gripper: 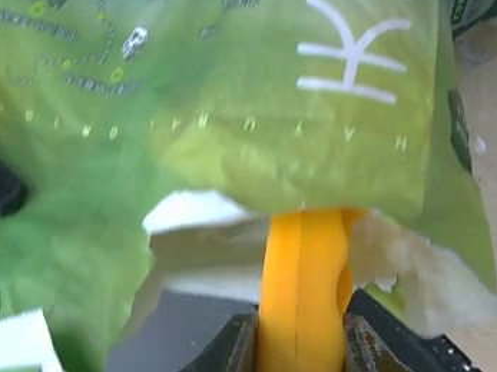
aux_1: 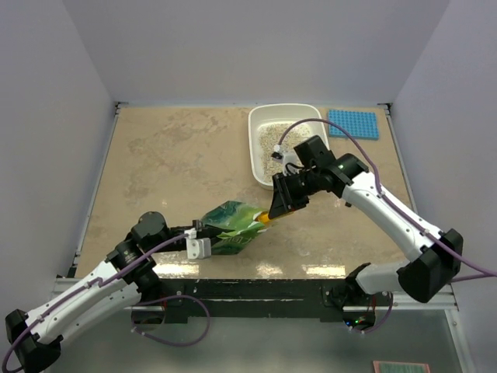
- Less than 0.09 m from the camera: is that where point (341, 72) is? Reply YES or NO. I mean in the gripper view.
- NO
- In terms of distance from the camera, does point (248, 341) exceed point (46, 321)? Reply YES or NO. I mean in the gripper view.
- NO
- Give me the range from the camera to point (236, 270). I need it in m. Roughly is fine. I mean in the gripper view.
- 0.18 m
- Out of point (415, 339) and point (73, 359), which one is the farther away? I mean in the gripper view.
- Point (415, 339)
